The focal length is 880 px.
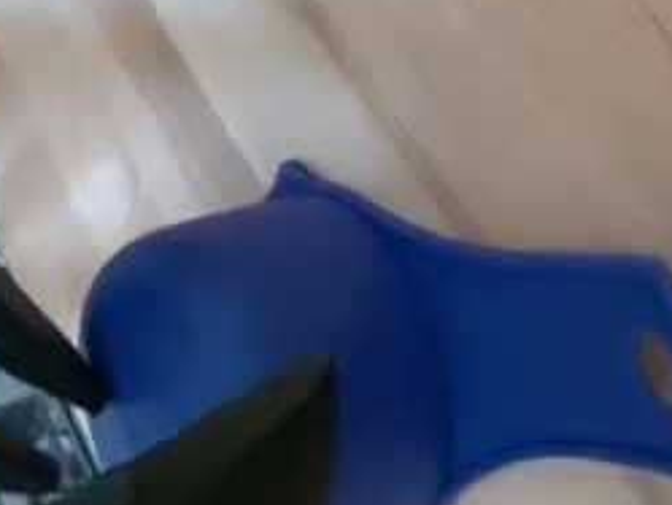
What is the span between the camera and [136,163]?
22.9cm

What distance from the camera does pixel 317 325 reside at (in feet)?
0.468

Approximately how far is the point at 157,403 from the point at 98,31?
115 mm

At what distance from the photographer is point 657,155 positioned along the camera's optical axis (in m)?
0.103

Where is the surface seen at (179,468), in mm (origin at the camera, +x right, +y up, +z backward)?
(-13, -18, -77)

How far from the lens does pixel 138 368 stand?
0.506 feet

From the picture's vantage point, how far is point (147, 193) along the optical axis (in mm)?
228

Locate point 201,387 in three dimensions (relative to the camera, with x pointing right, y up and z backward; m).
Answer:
(-0.021, -0.021, -0.144)

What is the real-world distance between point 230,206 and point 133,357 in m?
0.049

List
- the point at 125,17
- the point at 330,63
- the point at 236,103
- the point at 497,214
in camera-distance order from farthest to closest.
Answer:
1. the point at 125,17
2. the point at 236,103
3. the point at 330,63
4. the point at 497,214

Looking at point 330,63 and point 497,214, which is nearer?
point 497,214

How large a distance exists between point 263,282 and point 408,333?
2.5 cm

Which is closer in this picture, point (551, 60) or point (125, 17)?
point (551, 60)

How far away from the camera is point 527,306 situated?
0.126 metres

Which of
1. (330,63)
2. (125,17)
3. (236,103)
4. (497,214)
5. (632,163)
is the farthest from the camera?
(125,17)

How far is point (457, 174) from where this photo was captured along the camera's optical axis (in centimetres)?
13.3

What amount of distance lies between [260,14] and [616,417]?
0.100 m

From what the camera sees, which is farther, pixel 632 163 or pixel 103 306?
pixel 103 306

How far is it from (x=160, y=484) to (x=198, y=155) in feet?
0.442

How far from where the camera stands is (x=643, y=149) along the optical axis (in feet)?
0.342

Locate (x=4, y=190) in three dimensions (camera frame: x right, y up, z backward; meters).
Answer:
(-0.113, 0.022, -0.325)

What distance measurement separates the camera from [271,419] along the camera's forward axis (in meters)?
0.086

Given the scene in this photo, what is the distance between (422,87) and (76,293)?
0.186 meters
